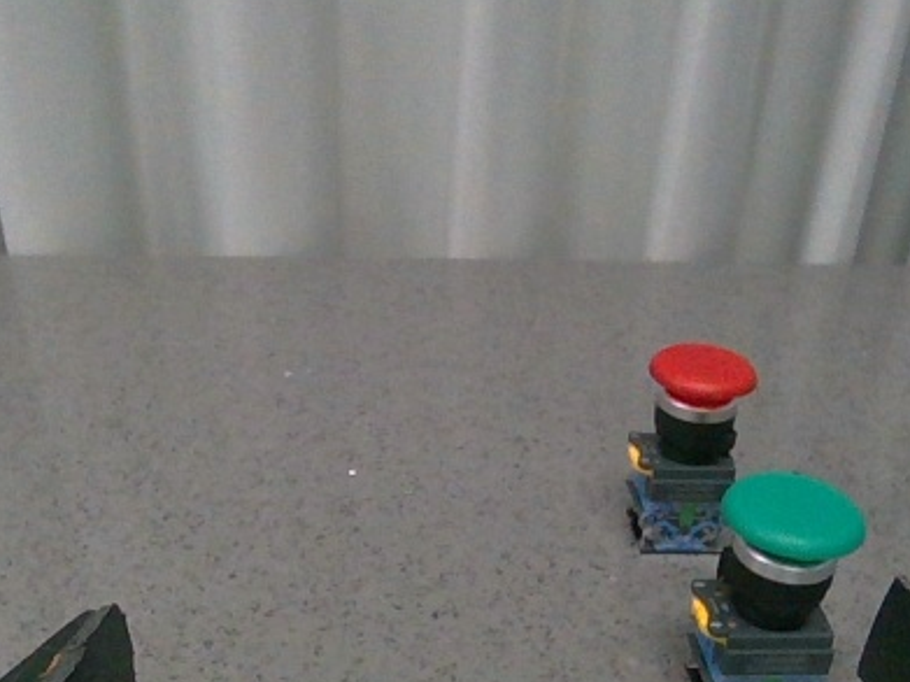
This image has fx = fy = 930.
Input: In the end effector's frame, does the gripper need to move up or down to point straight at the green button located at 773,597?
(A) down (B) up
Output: (A) down
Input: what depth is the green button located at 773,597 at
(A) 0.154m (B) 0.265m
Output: (B) 0.265m
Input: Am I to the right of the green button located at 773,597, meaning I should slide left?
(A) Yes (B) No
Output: (B) No
